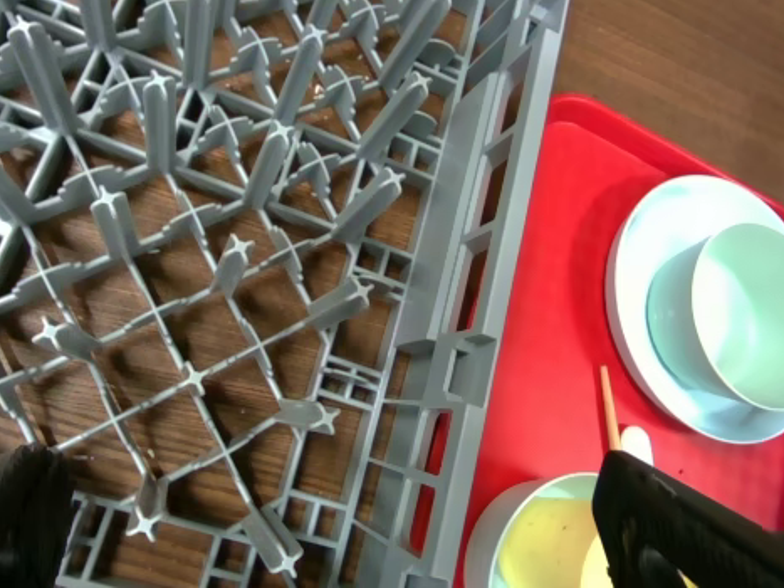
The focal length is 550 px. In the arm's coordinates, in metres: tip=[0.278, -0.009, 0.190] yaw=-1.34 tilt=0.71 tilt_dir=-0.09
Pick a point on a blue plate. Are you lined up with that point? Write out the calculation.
Blue plate: at (643, 346)
Spot straight below the gripper: (228, 429)
Gap right in the picture ≈ 0.270 m
Gap up in the picture ≈ 0.053 m
Picture right, in the arm's axes = (cos(yaw), sin(yaw)) = (cos(-1.34), sin(-1.34)) = (0.229, -0.973)
Picture up, in the arm's axes = (-sin(yaw), cos(yaw)) = (0.973, 0.229)
Move = gap right × picture right + gap up × picture up = 0.270 × (0.229, -0.973) + 0.053 × (0.973, 0.229) = (0.113, -0.251) m
New position = tip + move = (0.278, -0.009) + (0.113, -0.251) = (0.391, -0.260) m
Length of the move = √(0.113² + (-0.251)²) = 0.275 m
Lined up (within 0.02 m)? 0.275 ≥ 0.02, so no
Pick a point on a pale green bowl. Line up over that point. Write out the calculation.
Pale green bowl: at (759, 311)
Spot straight below the gripper: (228, 429)
Gap right in the picture ≈ 0.371 m
Gap up in the picture ≈ 0.081 m
Picture right, in the arm's axes = (cos(yaw), sin(yaw)) = (cos(-1.34), sin(-1.34)) = (0.229, -0.973)
Picture up, in the arm's axes = (-sin(yaw), cos(yaw)) = (0.973, 0.229)
Move = gap right × picture right + gap up × picture up = 0.371 × (0.229, -0.973) + 0.081 × (0.973, 0.229) = (0.164, -0.342) m
New position = tip + move = (0.278, -0.009) + (0.164, -0.342) = (0.442, -0.351) m
Length of the move = √(0.164² + (-0.342)²) = 0.379 m
Already lined up (within 0.02 m)? 0.379 ≥ 0.02, so no
